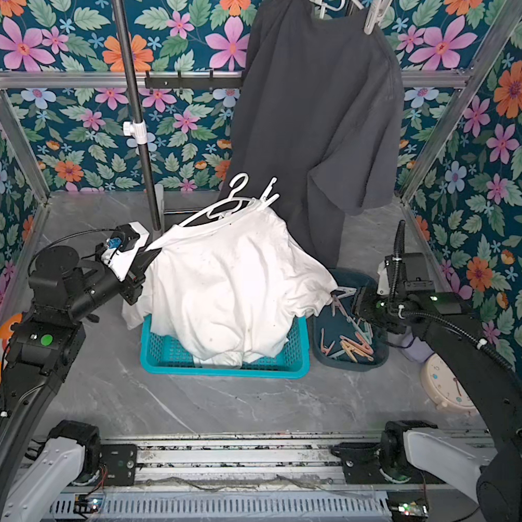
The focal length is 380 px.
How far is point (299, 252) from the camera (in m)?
0.889
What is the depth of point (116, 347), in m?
0.908
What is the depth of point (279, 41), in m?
0.736
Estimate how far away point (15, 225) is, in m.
1.121
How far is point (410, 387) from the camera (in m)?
0.849
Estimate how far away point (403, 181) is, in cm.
123.4
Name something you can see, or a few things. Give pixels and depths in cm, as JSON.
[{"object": "dark grey t-shirt", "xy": [317, 124], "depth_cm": 71.0}]
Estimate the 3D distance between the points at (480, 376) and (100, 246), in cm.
56.0
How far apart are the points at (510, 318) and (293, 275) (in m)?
0.510
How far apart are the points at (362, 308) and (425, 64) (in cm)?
63.4
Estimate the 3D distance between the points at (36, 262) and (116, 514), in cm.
52.6
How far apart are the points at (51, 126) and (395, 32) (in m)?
0.906
